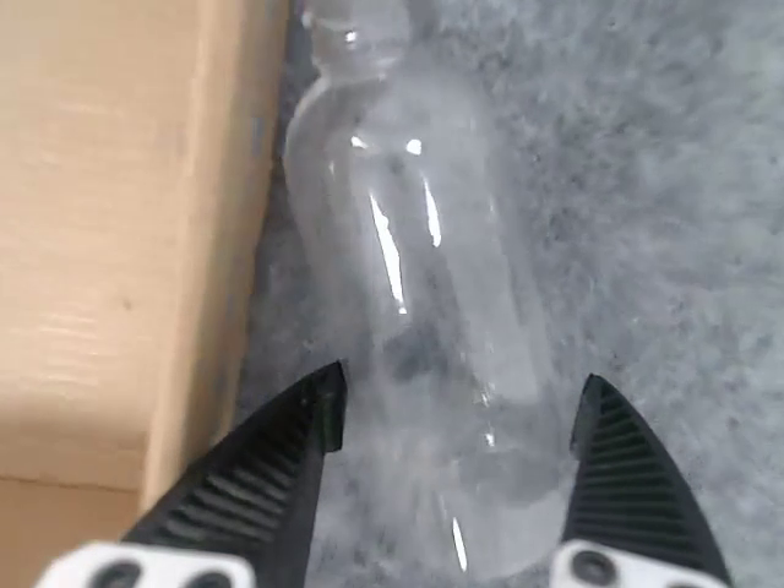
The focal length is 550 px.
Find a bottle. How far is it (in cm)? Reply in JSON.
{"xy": [456, 434], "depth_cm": 14.3}
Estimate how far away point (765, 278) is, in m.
0.142
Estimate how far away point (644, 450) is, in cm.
10.1
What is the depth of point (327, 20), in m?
0.111
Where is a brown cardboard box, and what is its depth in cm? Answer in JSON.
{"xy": [137, 104], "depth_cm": 11.8}
